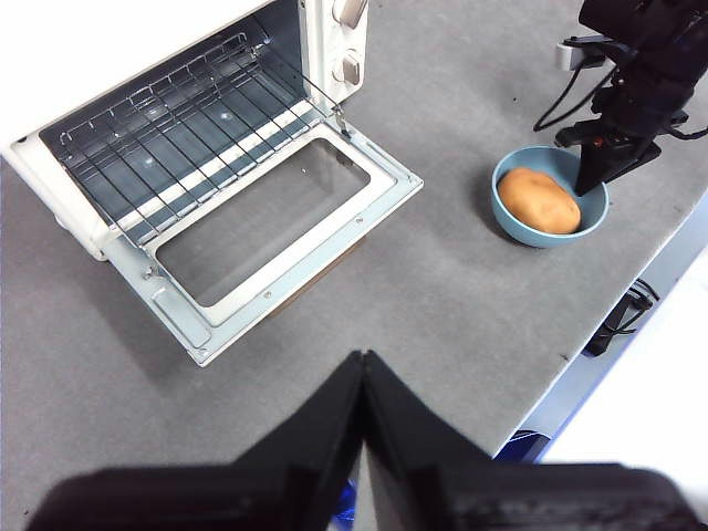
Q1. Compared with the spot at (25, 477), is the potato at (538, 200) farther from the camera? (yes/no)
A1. Yes.

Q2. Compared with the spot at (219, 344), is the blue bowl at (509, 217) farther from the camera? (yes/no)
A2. Yes.

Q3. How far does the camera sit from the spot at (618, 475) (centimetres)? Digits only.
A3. 5.5

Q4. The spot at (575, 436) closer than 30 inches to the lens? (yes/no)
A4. Yes.

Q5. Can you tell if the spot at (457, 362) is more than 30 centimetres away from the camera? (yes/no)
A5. Yes.

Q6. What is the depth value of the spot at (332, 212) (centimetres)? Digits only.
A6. 56.9

